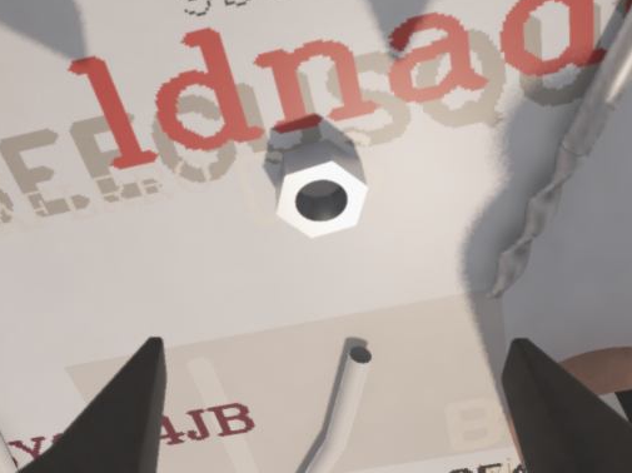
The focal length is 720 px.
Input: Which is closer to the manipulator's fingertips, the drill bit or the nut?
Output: the nut
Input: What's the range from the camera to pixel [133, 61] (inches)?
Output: 6 inches
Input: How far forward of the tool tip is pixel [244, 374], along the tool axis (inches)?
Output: 2 inches
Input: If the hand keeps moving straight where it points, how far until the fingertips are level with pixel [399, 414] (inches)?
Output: 2 inches
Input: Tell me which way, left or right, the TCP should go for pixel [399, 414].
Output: right
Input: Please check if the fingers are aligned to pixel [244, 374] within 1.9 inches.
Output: no
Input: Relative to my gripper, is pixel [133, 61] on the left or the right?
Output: left
